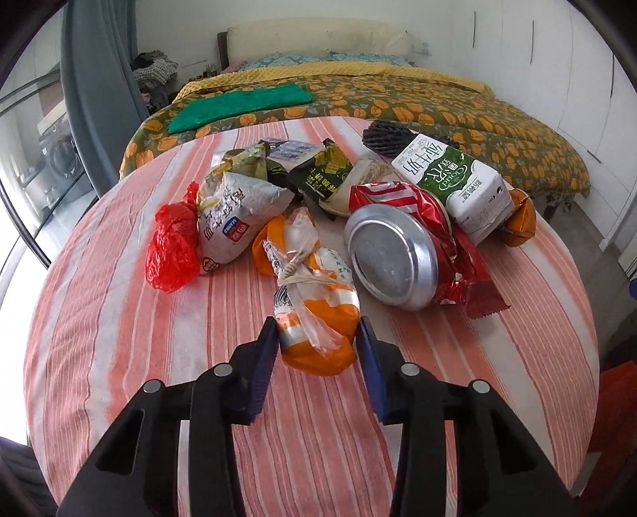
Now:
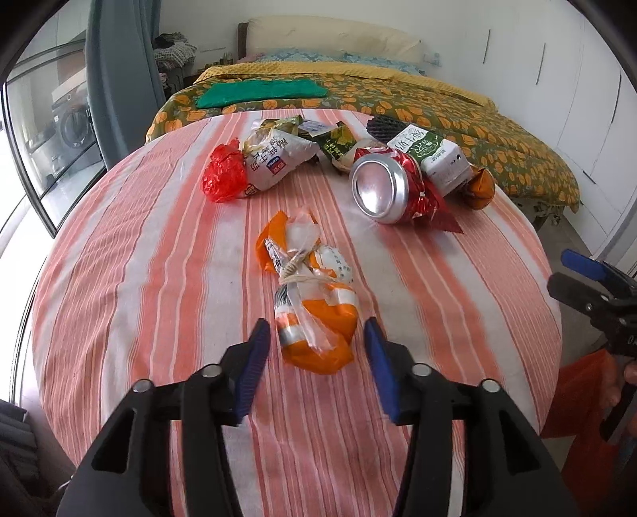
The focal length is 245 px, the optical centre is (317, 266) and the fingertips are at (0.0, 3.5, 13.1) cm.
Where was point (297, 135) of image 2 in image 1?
[263, 176]
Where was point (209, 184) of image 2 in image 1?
[151, 273]
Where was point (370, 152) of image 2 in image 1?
[372, 195]
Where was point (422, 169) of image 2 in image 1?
[449, 213]
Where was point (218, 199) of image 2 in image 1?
[167, 289]
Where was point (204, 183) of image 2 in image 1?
[146, 269]
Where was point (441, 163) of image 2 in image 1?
[477, 203]
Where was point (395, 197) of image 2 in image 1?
[417, 281]
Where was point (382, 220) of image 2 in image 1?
[399, 305]
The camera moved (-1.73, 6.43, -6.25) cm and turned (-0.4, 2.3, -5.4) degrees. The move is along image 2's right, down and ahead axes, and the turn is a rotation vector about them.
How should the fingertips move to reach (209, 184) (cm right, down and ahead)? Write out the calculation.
Match in image 1: (151, 273)
Lens distortion: too large to triangulate
Estimated depth: about 18.6 cm
Right of the camera: about -9.3 cm
Down from the camera: about -7.0 cm
From the fingertips = (right, down, depth) - fingertips = (-9.3, -7.0, 18.6) - (0.0, 3.5, 13.1) = (-9.3, -10.5, 5.5) cm
Would the fingertips close on that exact spot? no
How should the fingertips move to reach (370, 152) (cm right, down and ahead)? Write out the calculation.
Match in image 1: (372, 195)
Lens distortion: too large to triangulate
Estimated depth: about 21.6 cm
Right of the camera: about 5.2 cm
Down from the camera: about -11.2 cm
From the fingertips = (right, down, depth) - fingertips = (5.2, -11.2, 21.6) - (0.0, 3.5, 13.1) = (5.2, -14.7, 8.5) cm
Would the fingertips close on that exact spot? no
